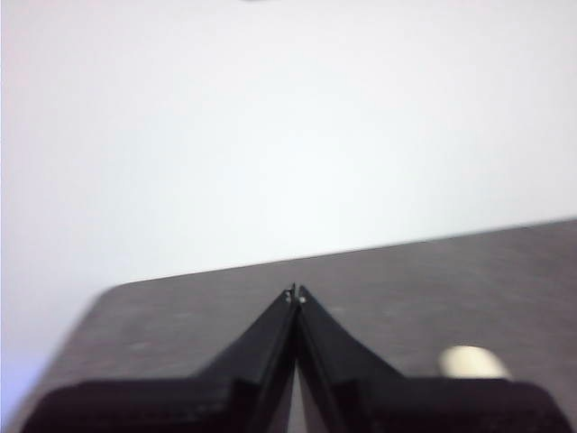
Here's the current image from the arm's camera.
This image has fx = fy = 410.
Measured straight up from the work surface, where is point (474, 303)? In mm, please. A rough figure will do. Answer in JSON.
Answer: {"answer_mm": 0}
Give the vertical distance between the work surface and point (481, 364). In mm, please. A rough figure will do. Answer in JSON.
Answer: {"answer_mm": 44}
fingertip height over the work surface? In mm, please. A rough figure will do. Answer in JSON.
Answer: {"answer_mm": 288}
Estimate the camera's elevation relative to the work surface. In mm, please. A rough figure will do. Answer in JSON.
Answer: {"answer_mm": 359}
